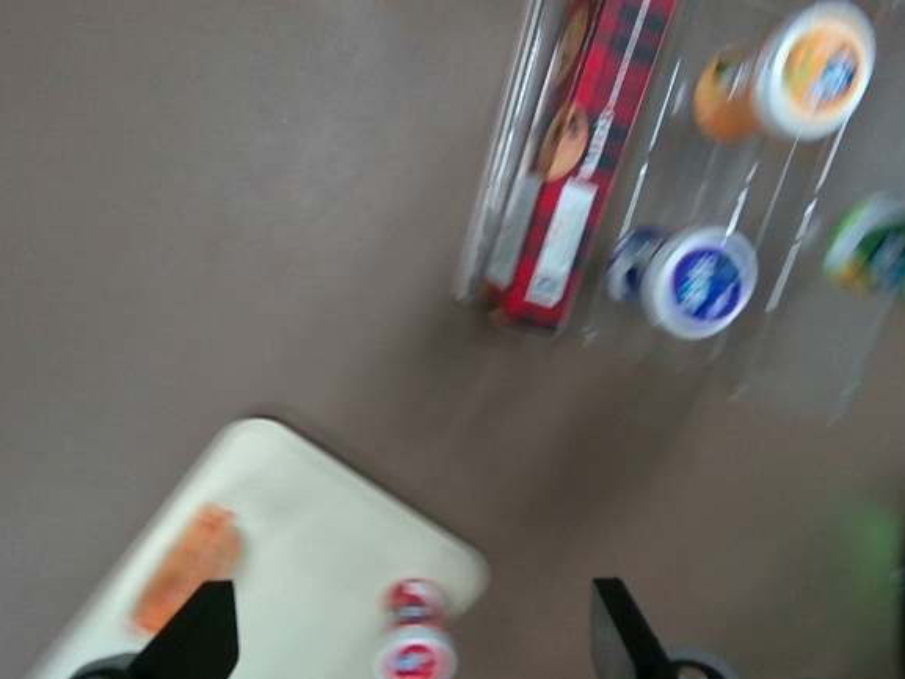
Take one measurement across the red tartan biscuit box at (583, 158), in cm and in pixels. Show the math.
True size ~ 4.8 cm
Edge pixels: (541, 144), (616, 170)
Size in the image = sqrt((616 - 541)**2 + (170 - 144)**2) = 79 px
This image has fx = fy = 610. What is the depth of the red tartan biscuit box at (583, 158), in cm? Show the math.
Distance from the camera = focal length * true size / size in the image = 610 * 4.8 / 79 = 37.1 cm
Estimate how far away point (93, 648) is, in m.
0.543
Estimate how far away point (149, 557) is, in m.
0.522
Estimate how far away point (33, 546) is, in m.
0.509
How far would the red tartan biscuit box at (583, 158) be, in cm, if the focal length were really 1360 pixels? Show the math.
Distance from the camera = focal length * true size / size in the image = 1360 * 4.8 / 79 = 82.6 cm
